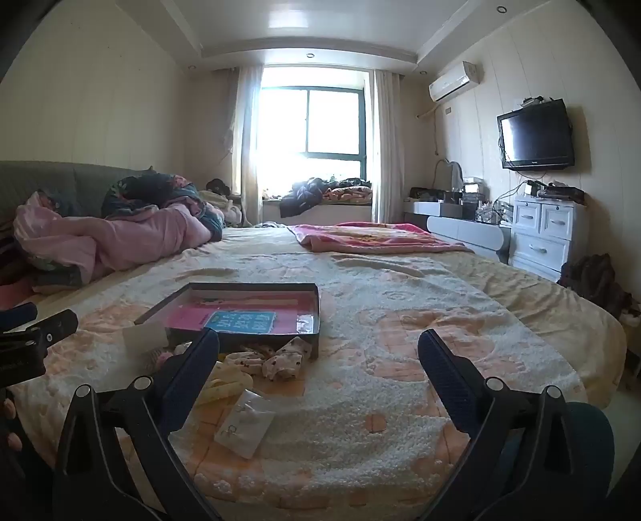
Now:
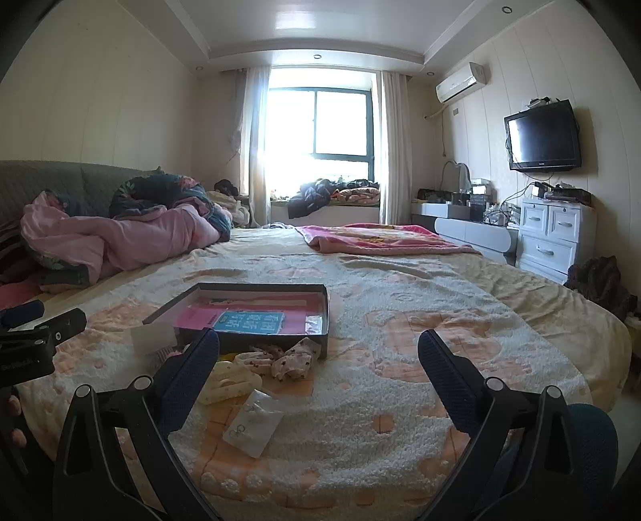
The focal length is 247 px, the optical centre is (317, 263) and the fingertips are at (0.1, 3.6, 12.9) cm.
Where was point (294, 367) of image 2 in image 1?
[284, 366]
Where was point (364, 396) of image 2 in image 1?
[356, 396]
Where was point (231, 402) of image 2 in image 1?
[222, 402]
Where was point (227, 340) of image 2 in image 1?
[226, 340]
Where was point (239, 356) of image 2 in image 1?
[230, 356]
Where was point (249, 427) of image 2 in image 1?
[241, 428]
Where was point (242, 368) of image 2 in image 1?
[232, 368]
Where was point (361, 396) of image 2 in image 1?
[353, 395]
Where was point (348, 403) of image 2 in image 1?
[340, 403]
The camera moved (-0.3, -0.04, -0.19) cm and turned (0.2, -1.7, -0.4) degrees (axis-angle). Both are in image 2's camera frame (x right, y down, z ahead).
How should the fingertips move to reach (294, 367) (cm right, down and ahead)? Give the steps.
Match in image 1: (284, 366)
Lens distortion: small
With the camera's turn undone = (284, 366) rotated by (-0.2, 1.7, 0.4) degrees = (291, 366)
Disparity in x = 291 - 294 = -3 px, too small to triangulate
Depth ≈ 24.2 cm
Right of the camera ≈ -2.5 cm
Down from the camera ≈ 10.9 cm
Offset = (right, down, depth) - fingertips = (-2.5, 10.9, 24.2) - (0.1, 3.6, 12.9) = (-2.6, 7.3, 11.3) cm
Is that point where the fingertips would close? no
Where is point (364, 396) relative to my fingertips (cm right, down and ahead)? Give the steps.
Match in image 1: (356, 396)
Lens distortion: too large to triangulate
Depth ≈ 23.5 cm
Right of the camera ≈ 5.1 cm
Down from the camera ≈ 14.5 cm
Offset = (right, down, depth) - fingertips = (5.1, 14.5, 23.5) - (0.1, 3.6, 12.9) = (5.0, 10.9, 10.6) cm
Is that point where the fingertips would close? no
